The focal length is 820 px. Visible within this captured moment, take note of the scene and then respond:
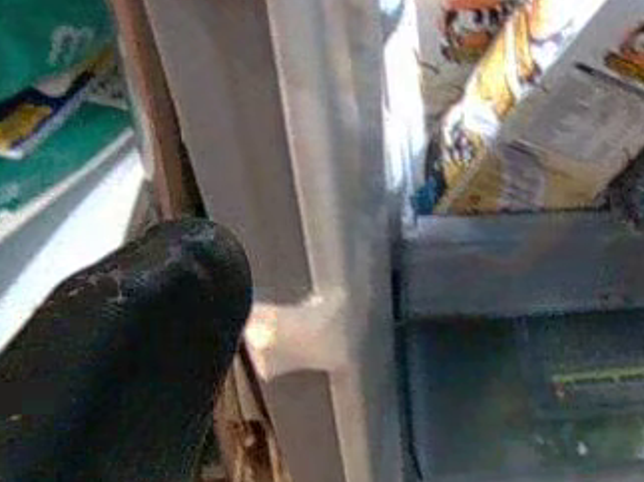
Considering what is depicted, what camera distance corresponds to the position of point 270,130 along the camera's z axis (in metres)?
0.18

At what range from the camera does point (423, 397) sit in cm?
47.6

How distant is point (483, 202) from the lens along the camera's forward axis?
406 mm

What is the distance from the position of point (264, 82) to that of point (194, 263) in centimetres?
8.2

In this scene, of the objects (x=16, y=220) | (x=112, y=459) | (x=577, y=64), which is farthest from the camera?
(x=16, y=220)

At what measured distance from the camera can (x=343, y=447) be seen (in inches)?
11.83

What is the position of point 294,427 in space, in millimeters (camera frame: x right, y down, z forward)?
(-9, 64, 288)

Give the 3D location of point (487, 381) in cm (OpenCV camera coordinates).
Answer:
(9.9, 8.4, 47.7)

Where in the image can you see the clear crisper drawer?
(599,413)

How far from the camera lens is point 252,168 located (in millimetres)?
186

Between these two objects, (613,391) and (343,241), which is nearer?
(343,241)

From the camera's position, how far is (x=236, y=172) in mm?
188

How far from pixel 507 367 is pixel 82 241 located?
0.818 ft

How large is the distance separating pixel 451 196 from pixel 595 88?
9.6 cm

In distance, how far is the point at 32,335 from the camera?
0.245 ft

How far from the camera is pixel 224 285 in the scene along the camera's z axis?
0.10 meters

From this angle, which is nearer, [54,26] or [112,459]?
[112,459]

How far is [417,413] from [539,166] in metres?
0.17
